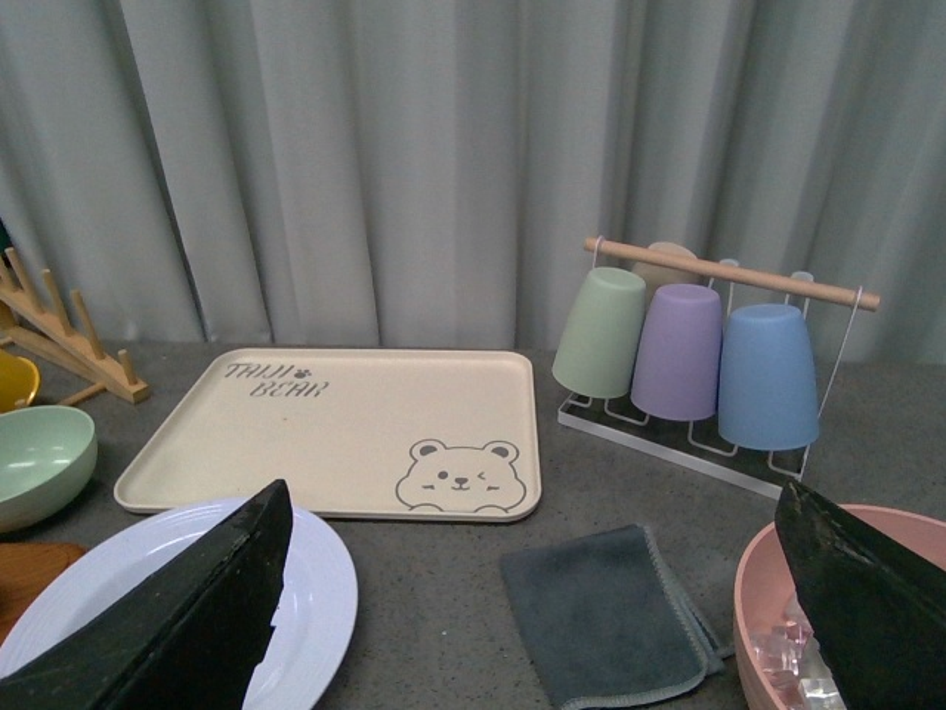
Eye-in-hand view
**Question:** Of the two upright gridlines in a rule-of-thirds overlay, which one, right or left, is closer to the pink bowl at [911, 525]?
**Answer:** right

**Question:** To get rid of the part of the pink bowl at [911, 525] with a single half-width crop, which side should I cut away, right or left?
**Answer:** right

